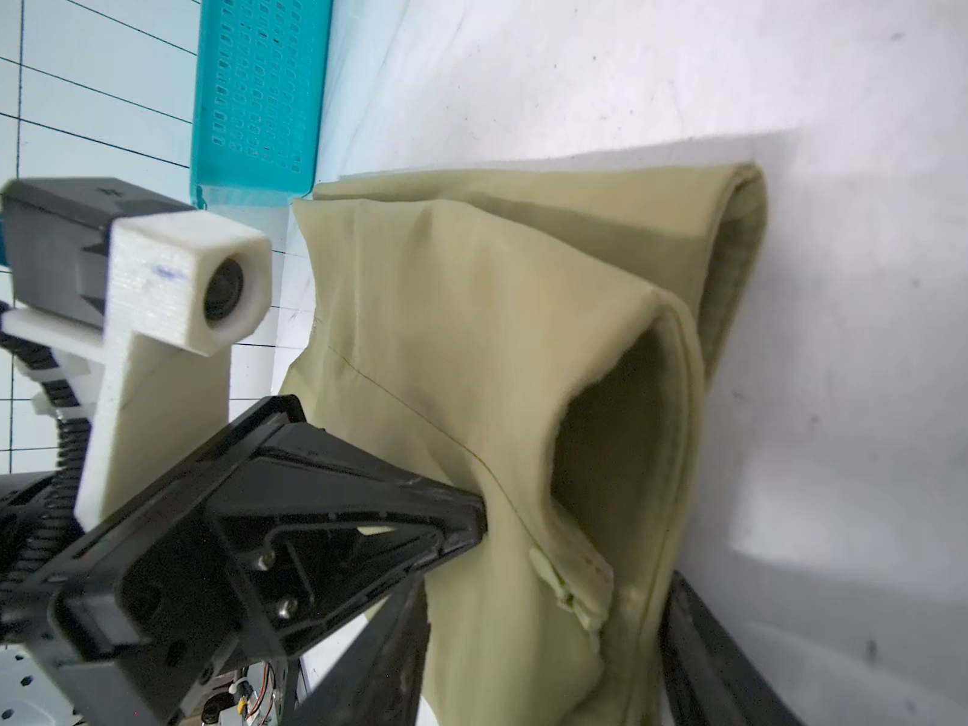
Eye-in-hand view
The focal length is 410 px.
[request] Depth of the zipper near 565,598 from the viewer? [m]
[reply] Around 0.10 meters.
